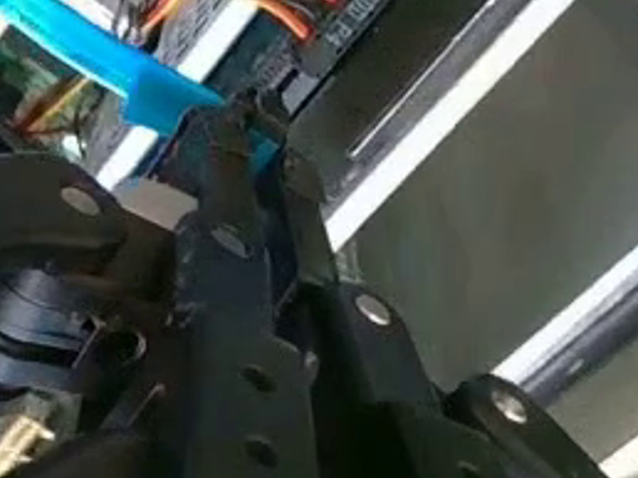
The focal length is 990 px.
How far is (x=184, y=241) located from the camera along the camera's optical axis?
0.386 feet

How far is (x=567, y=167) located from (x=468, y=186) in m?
0.046

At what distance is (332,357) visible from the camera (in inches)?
4.70

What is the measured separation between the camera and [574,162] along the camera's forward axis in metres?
0.244

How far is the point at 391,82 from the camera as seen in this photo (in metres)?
0.175

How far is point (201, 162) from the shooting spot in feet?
0.447

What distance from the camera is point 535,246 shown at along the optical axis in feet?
0.801

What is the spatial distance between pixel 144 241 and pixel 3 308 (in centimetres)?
2.1

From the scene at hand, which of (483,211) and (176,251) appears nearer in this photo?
(176,251)

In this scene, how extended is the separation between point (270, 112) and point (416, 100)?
3.0cm

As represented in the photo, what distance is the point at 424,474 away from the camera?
0.092 meters

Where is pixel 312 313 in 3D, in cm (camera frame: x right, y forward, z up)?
(-0.1, 13.0, -1.0)

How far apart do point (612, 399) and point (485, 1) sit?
75 mm

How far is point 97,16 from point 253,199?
202 mm

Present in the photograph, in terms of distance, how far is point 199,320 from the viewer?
9.6 cm

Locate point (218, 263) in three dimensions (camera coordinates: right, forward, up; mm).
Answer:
(-12, 116, -3)

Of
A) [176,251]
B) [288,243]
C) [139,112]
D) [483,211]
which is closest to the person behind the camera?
[176,251]

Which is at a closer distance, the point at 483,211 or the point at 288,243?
the point at 288,243

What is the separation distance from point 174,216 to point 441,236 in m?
0.172

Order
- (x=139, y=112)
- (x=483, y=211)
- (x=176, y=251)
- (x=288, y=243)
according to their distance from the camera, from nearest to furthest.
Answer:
(x=176, y=251), (x=288, y=243), (x=139, y=112), (x=483, y=211)

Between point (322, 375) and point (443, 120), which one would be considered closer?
point (322, 375)

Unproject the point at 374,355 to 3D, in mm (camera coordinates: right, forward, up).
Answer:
(6, 119, -14)

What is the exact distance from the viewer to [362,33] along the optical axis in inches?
6.61
